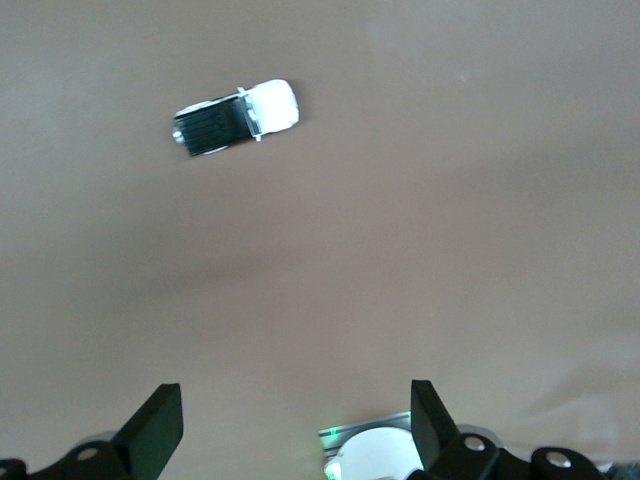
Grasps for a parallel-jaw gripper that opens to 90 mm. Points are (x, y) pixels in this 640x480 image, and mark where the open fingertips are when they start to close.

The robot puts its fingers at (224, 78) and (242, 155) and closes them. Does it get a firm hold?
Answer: Yes

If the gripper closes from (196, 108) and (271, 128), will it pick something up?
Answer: No

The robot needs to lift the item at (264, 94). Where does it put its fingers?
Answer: [[225, 85], [249, 148]]

